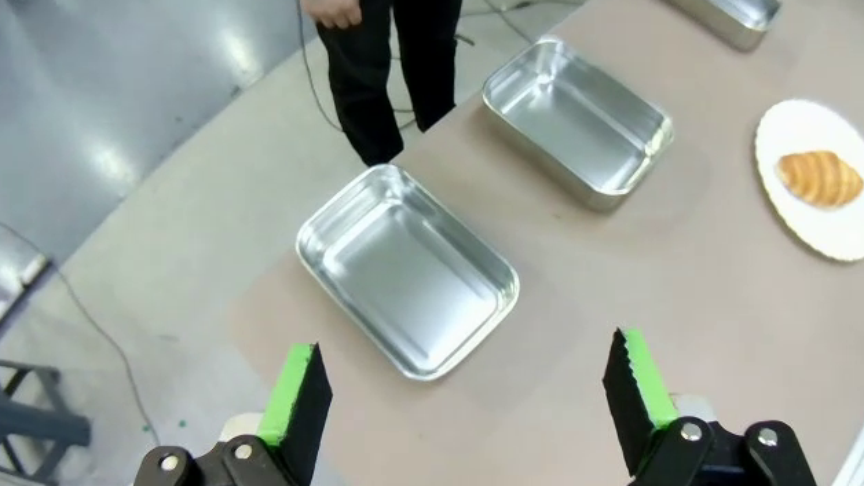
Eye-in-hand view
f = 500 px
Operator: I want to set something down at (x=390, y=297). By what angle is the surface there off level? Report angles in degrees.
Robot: 1°
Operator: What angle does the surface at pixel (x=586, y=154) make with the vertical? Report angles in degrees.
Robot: 88°
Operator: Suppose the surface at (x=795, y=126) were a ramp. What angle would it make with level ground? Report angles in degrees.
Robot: 8°
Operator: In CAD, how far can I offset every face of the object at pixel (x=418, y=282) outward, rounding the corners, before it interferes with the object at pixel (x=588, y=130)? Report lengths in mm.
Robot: 99mm
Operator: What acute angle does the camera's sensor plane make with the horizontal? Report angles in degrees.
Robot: 22°
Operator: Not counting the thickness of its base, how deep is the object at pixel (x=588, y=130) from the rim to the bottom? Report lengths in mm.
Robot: 51mm
